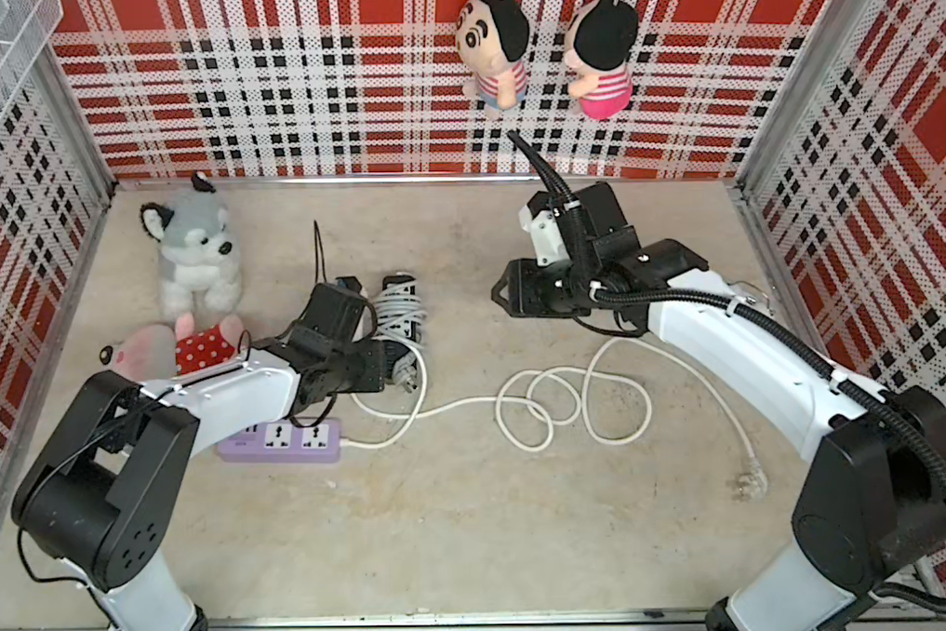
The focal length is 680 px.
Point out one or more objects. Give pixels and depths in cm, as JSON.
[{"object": "hanging doll pink shirt", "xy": [597, 67], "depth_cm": 98.3}, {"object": "grey husky plush toy", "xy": [199, 277], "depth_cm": 99.7}, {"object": "hanging doll striped shirt", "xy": [492, 31], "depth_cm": 92.8}]
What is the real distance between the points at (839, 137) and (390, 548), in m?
0.891
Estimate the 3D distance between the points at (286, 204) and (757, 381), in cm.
86.2
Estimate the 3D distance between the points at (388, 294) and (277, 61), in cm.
42.2
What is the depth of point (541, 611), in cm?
80.1
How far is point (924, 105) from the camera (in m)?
0.869
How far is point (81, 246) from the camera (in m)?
1.212
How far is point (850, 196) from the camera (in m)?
1.015
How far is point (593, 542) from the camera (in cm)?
85.1
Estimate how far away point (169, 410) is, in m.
0.507
